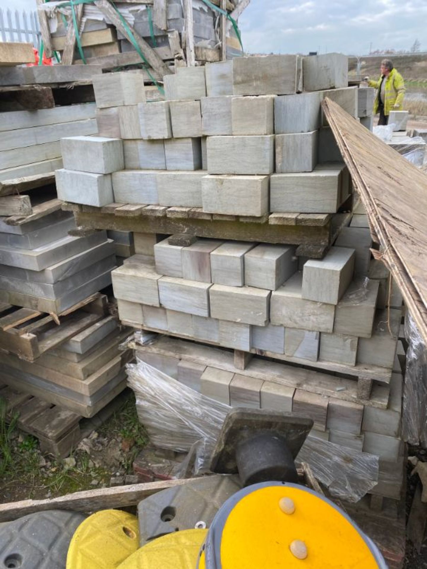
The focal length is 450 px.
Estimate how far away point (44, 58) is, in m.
6.129
